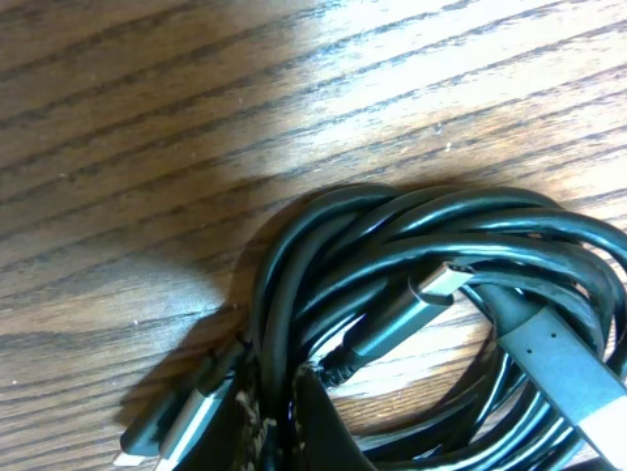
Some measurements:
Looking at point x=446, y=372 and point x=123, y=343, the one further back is point x=446, y=372.
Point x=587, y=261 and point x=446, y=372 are 5.2 centimetres apart.
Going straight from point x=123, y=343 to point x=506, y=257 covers 9.2 centimetres.
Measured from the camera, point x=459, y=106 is 9.4 centimetres away.
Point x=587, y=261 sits 10.1 centimetres from the camera.
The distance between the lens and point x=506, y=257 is 9.5 centimetres.
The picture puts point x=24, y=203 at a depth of 8.3 centimetres.
